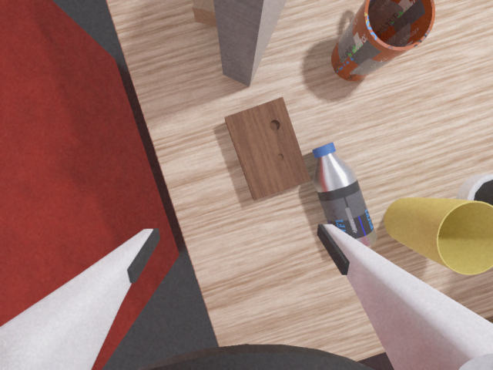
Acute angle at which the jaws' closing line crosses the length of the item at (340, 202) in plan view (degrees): 70°
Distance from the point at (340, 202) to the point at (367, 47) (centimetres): 18.6 cm
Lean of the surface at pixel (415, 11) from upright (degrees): 3°
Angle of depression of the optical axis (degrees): 86°
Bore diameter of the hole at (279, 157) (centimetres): 1.0 cm
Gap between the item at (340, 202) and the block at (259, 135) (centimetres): 0.5 cm
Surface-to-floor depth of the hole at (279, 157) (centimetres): 0.3 cm
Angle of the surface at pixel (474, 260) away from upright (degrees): 2°
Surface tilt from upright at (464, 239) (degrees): 4°
